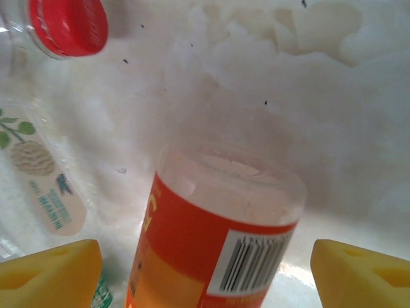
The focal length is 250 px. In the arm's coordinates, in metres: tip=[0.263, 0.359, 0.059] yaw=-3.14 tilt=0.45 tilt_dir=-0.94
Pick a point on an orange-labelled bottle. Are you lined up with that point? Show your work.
Orange-labelled bottle: pixel (217, 238)
Where the gripper would land: (206, 252)
Gap right in the picture ≈ 0.008 m
Gap up in the picture ≈ 0.012 m
Picture right, in the arm's axes = (cos(yaw), sin(yaw)) = (cos(-3.14), sin(-3.14)) = (-1.000, -0.002)
Picture up, in the arm's axes = (-sin(yaw), cos(yaw)) = (0.002, -1.000)
Move = gap right * picture right + gap up * picture up = 0.008 * (-1.000, -0.002) + 0.012 * (0.002, -1.000) = (-0.008, -0.012) m
New position = tip + move = (0.263, 0.359) + (-0.008, -0.012) = (0.255, 0.347) m
Distance to move = sqrt((-0.008)^2 + (-0.012)^2) = 0.014 m
Lined up (within 0.02 m)? 0.014 < 0.02, so yes
